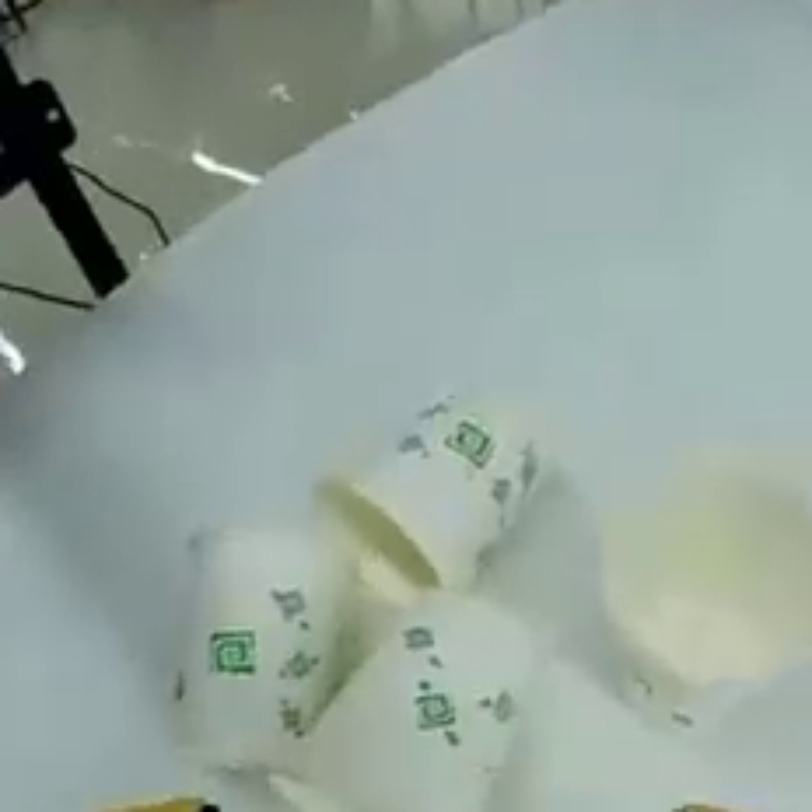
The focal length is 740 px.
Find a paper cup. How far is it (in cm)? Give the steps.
Pixel: (439, 502)
Endpoints: (398, 442), (495, 539)
Size in pixels = sqrt((495 - 398)^2 + (539 - 442)^2) = 137 px
Physical size: about 5.1 cm
Distance = focal length * physical size / size in pixels = 740 * 5.1 / 137 = 27.5 cm
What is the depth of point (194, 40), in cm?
342.5
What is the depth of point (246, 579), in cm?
25.4
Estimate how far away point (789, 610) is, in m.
0.19
